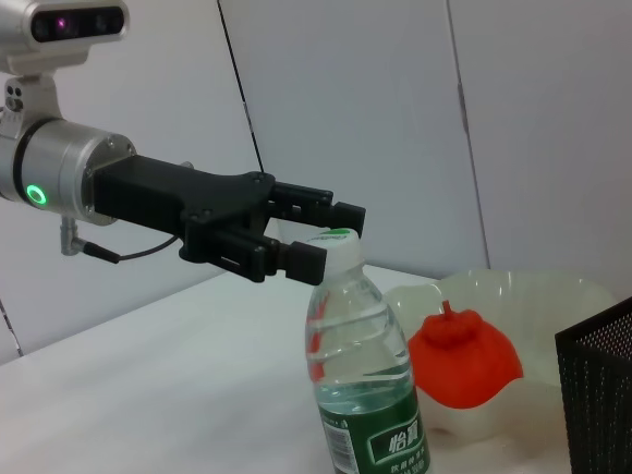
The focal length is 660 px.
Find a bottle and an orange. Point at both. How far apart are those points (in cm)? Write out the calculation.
Bottle: at (373, 415), depth ~ 36.9 cm
Orange: at (463, 355), depth ~ 46.7 cm
Gap in the image plane ~ 7.8 cm
Depth gap = 46.7 - 36.9 = 9.8 cm
Straight-line distance = sqrt(gap in the image plane**2 + depth gap**2) = sqrt(7.8**2 + 9.8**2) = 12.5 cm
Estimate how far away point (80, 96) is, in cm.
84.2
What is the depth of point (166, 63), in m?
0.89
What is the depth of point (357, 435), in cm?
37.3
